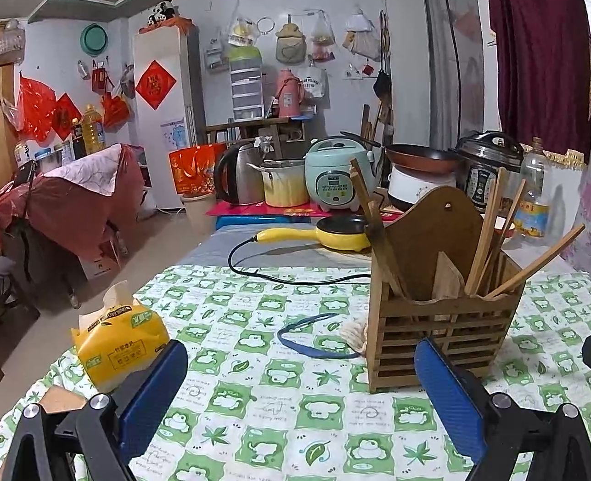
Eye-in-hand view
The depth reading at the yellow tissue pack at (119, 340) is 10.0in.
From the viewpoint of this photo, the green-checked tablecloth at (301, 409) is 9.4in away.
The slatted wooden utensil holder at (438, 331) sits 8.8in from the camera.
